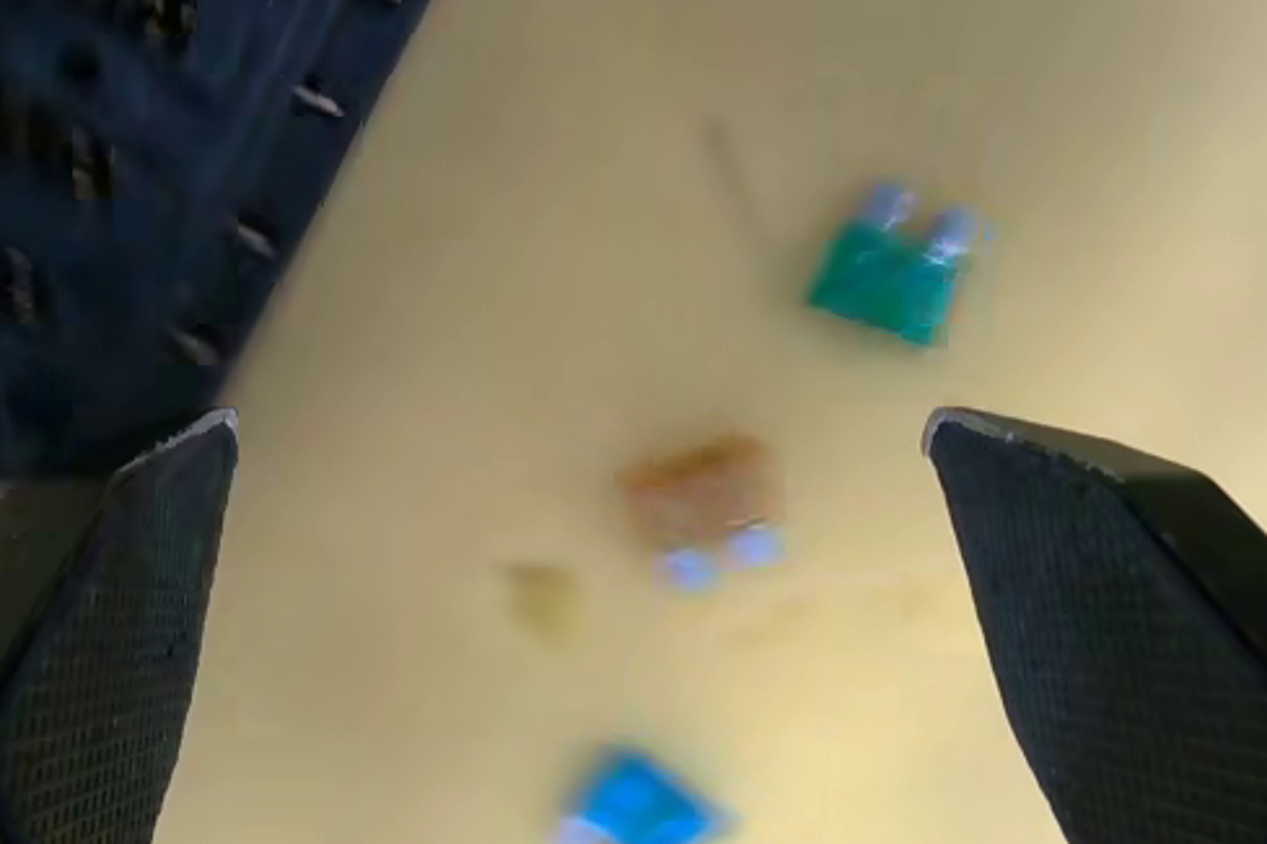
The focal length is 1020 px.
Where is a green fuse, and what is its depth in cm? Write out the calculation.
Location: (895, 267)
Edge pixels: (871, 326), (917, 202)
Apparent span = √((917 − 871)² + (326 − 202)²) = 132 px
Real span ≈ 1.6 cm
Depth = focal length × real span / apparent span = 1020 × 1.6 / 132 = 12.4 cm
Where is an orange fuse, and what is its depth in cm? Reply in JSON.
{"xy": [700, 495], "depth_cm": 13.0}
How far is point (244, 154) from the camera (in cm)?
10.0
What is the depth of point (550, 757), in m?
0.13
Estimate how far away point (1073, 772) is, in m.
0.08
